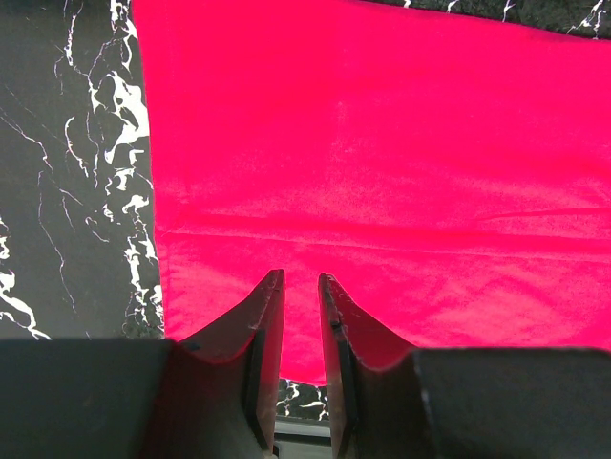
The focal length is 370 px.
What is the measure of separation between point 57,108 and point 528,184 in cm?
29.4

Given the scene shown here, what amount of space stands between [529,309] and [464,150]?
140 millimetres

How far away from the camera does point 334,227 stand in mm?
251

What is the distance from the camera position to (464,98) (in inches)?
8.05

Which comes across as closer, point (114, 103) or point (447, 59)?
point (447, 59)

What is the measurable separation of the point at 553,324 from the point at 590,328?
0.091 ft

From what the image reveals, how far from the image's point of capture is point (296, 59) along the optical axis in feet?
0.66

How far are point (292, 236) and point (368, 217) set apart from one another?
5.3cm

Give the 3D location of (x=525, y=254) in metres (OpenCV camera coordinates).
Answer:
(0.147, 0.015, 0.248)

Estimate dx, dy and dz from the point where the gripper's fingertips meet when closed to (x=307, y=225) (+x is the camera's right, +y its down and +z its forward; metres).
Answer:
(0.003, -0.025, 0.103)

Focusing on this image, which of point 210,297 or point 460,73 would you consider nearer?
point 460,73

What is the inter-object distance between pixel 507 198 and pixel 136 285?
0.28 m

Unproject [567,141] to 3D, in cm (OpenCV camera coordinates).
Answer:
(14.9, -5.2, 21.0)

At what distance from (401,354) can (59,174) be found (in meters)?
0.27

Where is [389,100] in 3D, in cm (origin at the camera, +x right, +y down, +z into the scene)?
(4.7, -7.4, 20.9)

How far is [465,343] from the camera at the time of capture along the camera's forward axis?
0.30 metres

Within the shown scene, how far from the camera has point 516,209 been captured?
0.23 metres

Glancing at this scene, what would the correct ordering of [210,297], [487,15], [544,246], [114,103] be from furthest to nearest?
1. [210,297]
2. [544,246]
3. [114,103]
4. [487,15]

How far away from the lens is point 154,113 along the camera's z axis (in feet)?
0.73

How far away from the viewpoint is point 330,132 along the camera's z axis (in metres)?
0.22

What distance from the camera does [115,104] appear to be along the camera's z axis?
0.739ft

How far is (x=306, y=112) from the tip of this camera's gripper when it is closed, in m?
0.11

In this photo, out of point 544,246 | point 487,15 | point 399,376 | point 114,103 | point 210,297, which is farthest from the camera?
point 210,297

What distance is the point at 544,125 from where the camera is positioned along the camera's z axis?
207 millimetres

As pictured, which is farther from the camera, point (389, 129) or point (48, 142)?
point (48, 142)

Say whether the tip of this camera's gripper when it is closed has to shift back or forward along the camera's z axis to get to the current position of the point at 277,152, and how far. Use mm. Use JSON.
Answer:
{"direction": "forward", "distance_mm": 81}

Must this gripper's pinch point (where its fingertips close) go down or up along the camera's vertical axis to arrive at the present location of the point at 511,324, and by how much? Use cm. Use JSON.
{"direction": "down", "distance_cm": 5.1}
